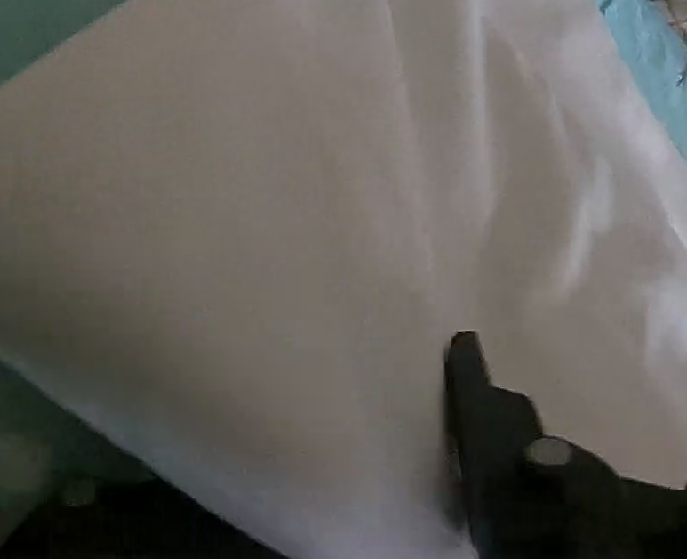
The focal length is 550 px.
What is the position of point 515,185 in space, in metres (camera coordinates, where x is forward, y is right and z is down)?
(0.157, 0.052, -0.028)

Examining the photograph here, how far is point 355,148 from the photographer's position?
11.4 cm

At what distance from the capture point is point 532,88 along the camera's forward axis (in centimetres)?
17.2

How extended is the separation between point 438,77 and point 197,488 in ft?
0.392

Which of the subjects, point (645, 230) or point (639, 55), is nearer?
point (645, 230)

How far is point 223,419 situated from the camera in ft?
0.258

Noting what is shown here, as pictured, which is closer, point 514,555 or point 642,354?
point 514,555

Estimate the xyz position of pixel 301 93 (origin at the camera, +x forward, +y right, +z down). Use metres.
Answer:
(0.107, -0.009, -0.037)

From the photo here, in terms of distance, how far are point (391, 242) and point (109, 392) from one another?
2.56 inches

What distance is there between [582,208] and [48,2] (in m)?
0.167

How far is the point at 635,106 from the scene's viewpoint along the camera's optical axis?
0.710 ft

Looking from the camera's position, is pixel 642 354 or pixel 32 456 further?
pixel 642 354

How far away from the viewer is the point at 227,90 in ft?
0.312

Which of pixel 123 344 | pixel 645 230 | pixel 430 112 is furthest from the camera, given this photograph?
pixel 645 230

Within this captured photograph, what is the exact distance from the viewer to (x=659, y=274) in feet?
0.622

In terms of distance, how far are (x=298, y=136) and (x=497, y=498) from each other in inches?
2.93

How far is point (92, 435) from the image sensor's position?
0.083 meters

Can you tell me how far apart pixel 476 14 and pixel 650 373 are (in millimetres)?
137

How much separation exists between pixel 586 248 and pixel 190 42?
13.6cm

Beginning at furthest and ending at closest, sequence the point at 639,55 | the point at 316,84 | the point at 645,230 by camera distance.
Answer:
the point at 639,55, the point at 645,230, the point at 316,84

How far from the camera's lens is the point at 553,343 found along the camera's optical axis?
0.148 metres

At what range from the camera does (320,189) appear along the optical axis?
10.4cm

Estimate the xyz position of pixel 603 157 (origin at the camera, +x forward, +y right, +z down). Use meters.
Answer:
(0.194, 0.102, -0.046)
